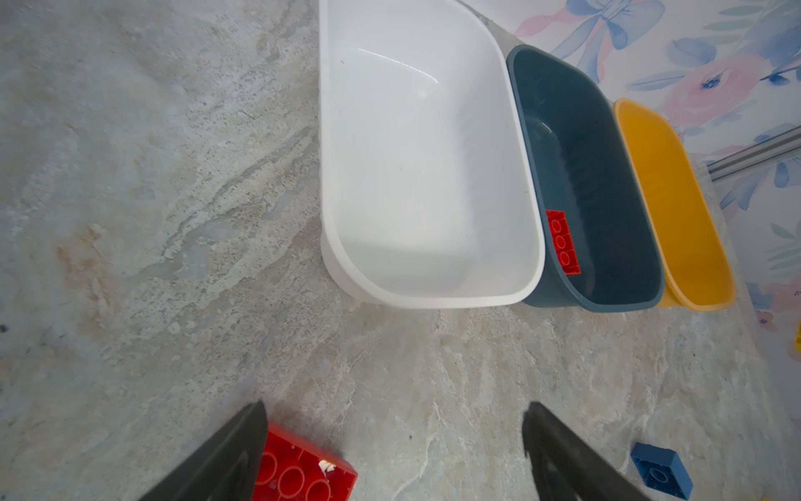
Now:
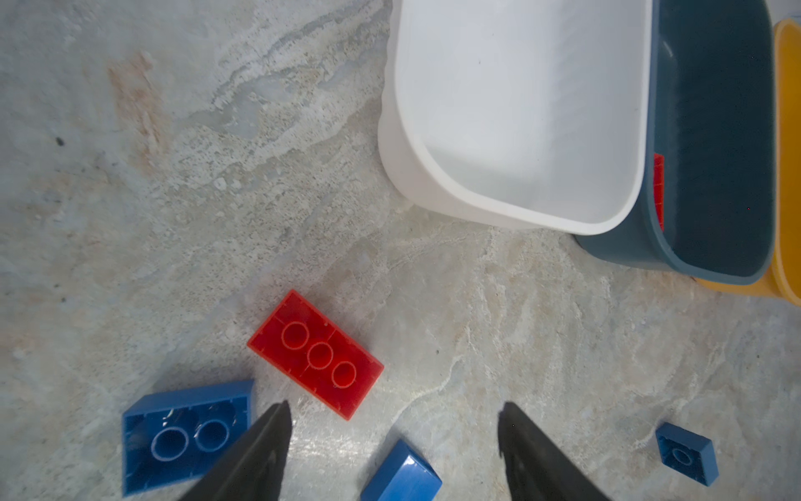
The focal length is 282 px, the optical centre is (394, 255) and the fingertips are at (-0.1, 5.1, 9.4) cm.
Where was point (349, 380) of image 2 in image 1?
[325, 498]
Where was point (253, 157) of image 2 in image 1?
[205, 295]
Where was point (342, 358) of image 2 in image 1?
[314, 478]
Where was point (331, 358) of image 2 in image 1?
[303, 480]
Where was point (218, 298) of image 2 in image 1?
[179, 446]
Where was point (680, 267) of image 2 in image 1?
[595, 309]
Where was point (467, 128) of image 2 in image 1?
[400, 223]
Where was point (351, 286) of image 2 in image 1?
[315, 394]
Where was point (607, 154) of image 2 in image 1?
[515, 228]
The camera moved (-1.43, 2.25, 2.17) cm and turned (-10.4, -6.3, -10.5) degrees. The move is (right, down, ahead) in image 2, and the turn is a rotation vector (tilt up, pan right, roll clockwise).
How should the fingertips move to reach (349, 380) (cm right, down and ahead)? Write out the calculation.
Same point in image 1: (325, 498)
Lens distortion: small, but non-square pixels can throw off triangulation
Estimated depth ≈ 15.1 cm
Right of the camera ≈ -2.4 cm
Down from the camera ≈ 6.2 cm
Offset = (right, down, depth) − fingertips = (-2.4, 6.2, 15.1) − (-0.1, 5.1, 9.4) = (-2.3, 1.1, 5.7) cm
Would closing now pinch that exact spot? no
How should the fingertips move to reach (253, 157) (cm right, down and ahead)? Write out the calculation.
Same point in image 1: (205, 295)
Lens distortion: small, but non-square pixels can throw off triangulation
Estimated depth ≈ 15.7 cm
Right of the camera ≈ -7.9 cm
Down from the camera ≈ -5.1 cm
Offset = (right, down, depth) − fingertips = (-7.9, -5.1, 15.7) − (-0.1, 5.1, 9.4) = (-7.8, -10.2, 6.3) cm
Would closing now pinch that exact spot? no
